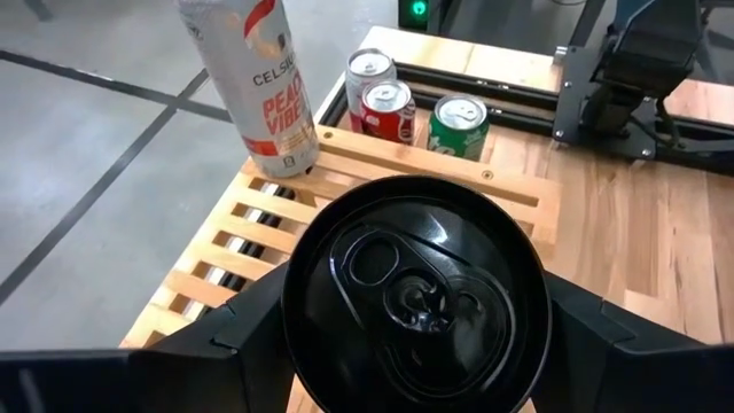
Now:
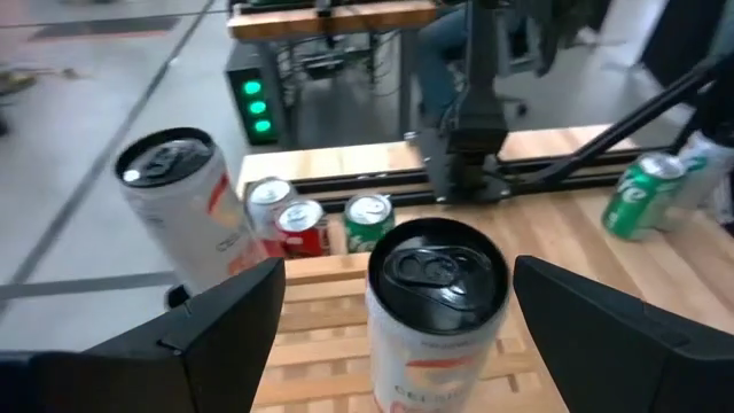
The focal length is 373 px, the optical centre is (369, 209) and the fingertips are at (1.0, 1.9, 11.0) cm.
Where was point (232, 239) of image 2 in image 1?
[269, 75]
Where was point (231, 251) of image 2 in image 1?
[267, 89]
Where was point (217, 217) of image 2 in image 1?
[257, 44]
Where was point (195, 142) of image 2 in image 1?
out of view
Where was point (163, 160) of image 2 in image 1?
out of view
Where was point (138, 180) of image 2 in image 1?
out of view
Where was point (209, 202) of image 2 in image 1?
[245, 23]
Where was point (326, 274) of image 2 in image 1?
[374, 156]
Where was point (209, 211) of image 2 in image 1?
[245, 34]
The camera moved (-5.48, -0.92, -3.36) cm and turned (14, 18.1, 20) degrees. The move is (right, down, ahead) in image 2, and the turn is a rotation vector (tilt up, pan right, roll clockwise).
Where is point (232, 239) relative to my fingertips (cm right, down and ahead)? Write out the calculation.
Same point in image 1: (269, 75)
Lens distortion: small
With the camera's turn undone = (269, 75) rotated by (-14, -18.1, -20) degrees = (106, 225)
Parallax in x = 106 - 232 = -126 px
Pixels from centre = 106 - 369 = -263 px
Depth = (focal length * move right - pixels from centre * move ahead) / parallax = (373 * (-5.48) - (-263) * (-3.36)) / (-126) = (-2044.04 - 883.68) / (-126) = -2927.72 / (-126) = 23.2 cm
Right of the camera = (x - centre x) * depth / focal length = (232 - 369) * 23.2 / 373 = -8.5 cm
Down from the camera = (y - centre y) * depth / focal length = (239 - 209) * 23.2 / 373 = 1.9 cm
Offset = (right, down, depth) - fingertips = (-8.5, 1.9, 23.2) - (1.0, 1.9, 11.0) = (-9.5, 0.0, 12.2) cm
Between the fingers? no
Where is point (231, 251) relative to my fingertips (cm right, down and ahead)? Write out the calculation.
Same point in image 1: (267, 89)
Lens distortion: small
With the camera's turn undone = (267, 89) rotated by (-14, -18.1, -20) degrees = (107, 240)
Parallax in x = 107 - 231 = -124 px
Pixels from centre = 107 - 369 = -262 px
Depth = (focal length * move right - pixels from centre * move ahead) / parallax = (373 * (-5.48) - (-262) * (-3.36)) / (-124) = (-2044.04 - 880.32) / (-124) = -2924.36 / (-124) = 23.6 cm
Right of the camera = (x - centre x) * depth / focal length = (231 - 369) * 23.6 / 373 = -8.7 cm
Down from the camera = (y - centre y) * depth / focal length = (251 - 209) * 23.6 / 373 = 2.7 cm
Offset = (right, down, depth) - fingertips = (-8.7, 2.7, 23.6) - (1.0, 1.9, 11.0) = (-9.7, 0.8, 12.6) cm
Between the fingers? no
